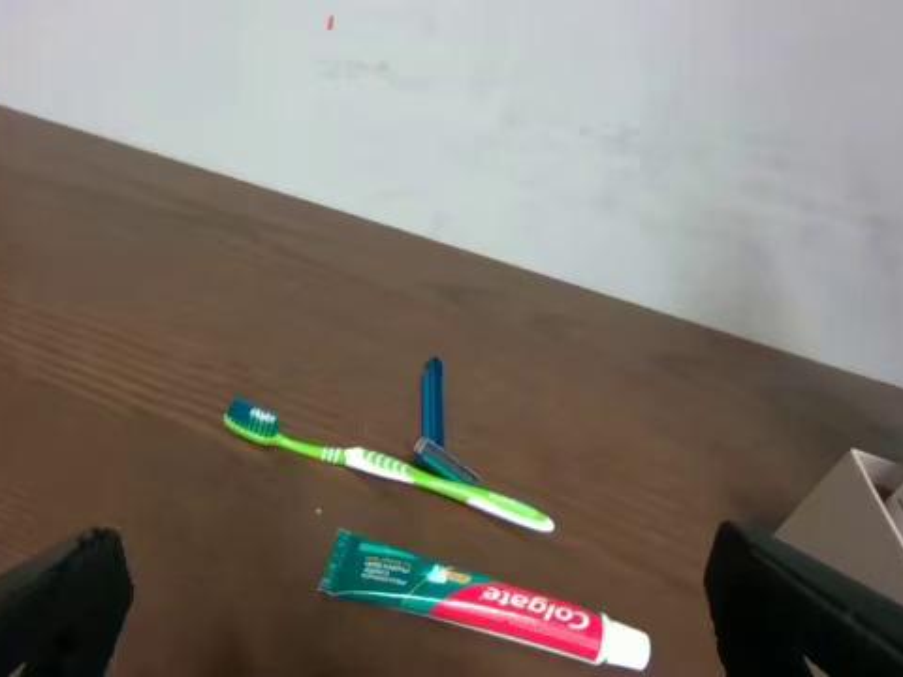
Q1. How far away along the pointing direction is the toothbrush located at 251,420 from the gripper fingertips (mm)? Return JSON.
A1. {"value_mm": 206}

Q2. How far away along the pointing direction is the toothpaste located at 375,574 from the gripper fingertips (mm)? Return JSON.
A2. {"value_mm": 125}

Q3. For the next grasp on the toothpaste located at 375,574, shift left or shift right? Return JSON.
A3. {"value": "left"}

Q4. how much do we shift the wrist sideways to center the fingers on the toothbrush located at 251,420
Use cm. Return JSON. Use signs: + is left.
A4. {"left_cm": 8}

